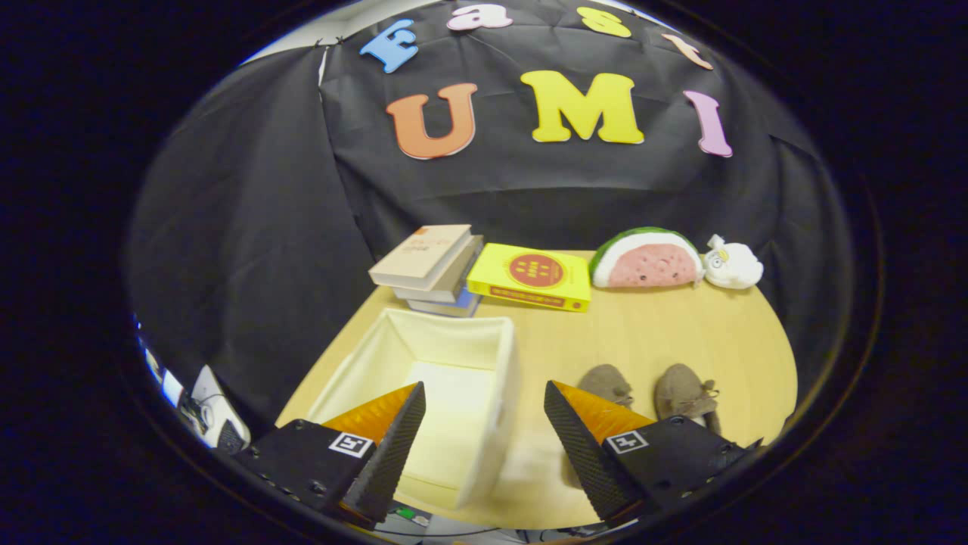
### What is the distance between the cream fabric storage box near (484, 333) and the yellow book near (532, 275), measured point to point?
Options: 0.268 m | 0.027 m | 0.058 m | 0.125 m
0.268 m

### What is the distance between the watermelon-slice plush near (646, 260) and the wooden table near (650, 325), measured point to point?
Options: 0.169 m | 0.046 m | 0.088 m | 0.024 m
0.169 m

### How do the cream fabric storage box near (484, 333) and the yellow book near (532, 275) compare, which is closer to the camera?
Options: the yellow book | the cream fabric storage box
the cream fabric storage box

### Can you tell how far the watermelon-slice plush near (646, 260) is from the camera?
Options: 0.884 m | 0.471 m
0.471 m

